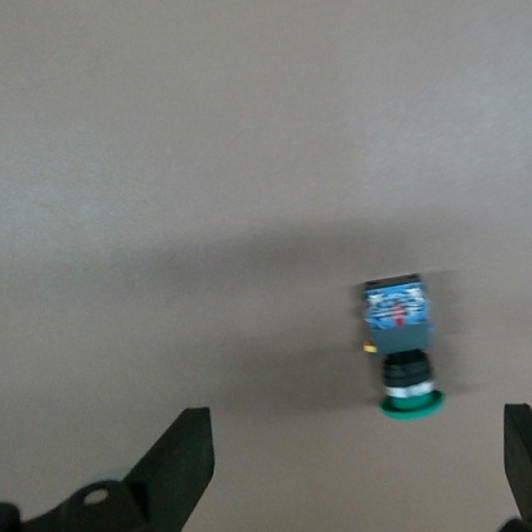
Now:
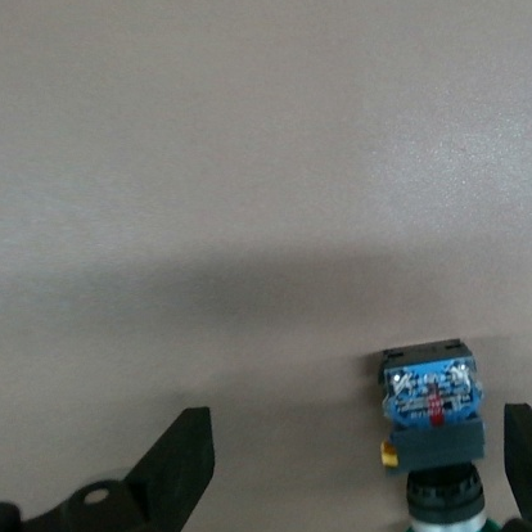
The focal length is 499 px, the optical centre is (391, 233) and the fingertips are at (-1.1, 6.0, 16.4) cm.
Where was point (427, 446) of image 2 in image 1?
[393, 339]
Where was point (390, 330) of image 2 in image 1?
[369, 268]
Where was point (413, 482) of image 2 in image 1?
[385, 363]
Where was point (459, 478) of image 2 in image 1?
[414, 359]
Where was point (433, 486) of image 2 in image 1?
[398, 364]
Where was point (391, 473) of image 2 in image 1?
[371, 356]
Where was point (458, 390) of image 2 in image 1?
[413, 303]
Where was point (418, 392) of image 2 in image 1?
[386, 304]
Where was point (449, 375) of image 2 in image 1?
[407, 294]
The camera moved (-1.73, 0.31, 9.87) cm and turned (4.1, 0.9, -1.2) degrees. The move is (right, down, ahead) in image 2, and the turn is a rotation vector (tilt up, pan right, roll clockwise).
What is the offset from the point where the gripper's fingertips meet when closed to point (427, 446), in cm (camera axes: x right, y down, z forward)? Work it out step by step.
In image 1: (393, 339)
Lens distortion: small
With the camera's turn undone = (393, 339) rotated by (-4.1, -0.9, 1.2) degrees = (382, 377)
Shift in y = 377 - 446 = -69 px
Pixels from centre = 377 - 233 = 144 px
Depth = (focal length * move down - pixels from centre * move ahead) / shift = (499 * 0.31 - 144 * 9.87) / (-69) = (154.69 - 1421.28) / (-69) = -1266.59 / (-69) = 18.4 cm
Right of the camera = (x - centre x) * depth / focal length = (427 - 391) * 18.4 / 499 = 1.3 cm
Down from the camera = (y - centre y) * depth / focal length = (446 - 233) * 18.4 / 499 = 7.9 cm
From the fingertips = (right, down, depth) - fingertips = (1.3, 7.9, 18.4) - (-1.1, 6.0, 16.4) = (2.4, 1.9, 2.0) cm
Would the fingertips close on that exact spot? no
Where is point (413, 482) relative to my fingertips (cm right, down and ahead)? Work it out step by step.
In image 1: (385, 363)
Lens distortion: small
With the camera's turn undone = (385, 363) rotated by (-4.1, -0.9, 1.2) degrees = (374, 402)
Shift in y = 402 - 482 = -80 px
Pixels from centre = 402 - 233 = 169 px
Depth = (focal length * move down - pixels from centre * move ahead) / shift = (499 * 0.31 - 169 * 9.87) / (-80) = (154.69 - 1668.03) / (-80) = -1513.34 / (-80) = 18.9 cm
Right of the camera = (x - centre x) * depth / focal length = (413 - 391) * 18.9 / 499 = 0.8 cm
Down from the camera = (y - centre y) * depth / focal length = (482 - 233) * 18.9 / 499 = 9.4 cm
From the fingertips = (right, down, depth) - fingertips = (0.8, 9.4, 18.9) - (-1.1, 6.0, 16.4) = (1.9, 3.4, 2.5) cm
Would the fingertips close on that exact spot? no
